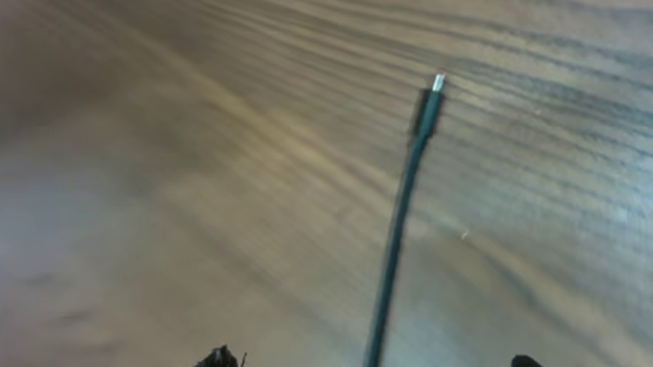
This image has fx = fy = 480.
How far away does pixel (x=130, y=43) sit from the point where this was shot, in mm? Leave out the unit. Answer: 296
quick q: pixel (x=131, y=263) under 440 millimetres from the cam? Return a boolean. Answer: True
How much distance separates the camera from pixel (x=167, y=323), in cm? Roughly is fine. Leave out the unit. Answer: 28
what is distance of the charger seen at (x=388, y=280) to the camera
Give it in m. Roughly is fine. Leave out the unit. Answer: 0.22
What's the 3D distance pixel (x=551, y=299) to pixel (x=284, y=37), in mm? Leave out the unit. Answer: 175
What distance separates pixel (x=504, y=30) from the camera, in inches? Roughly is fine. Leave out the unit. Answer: 8
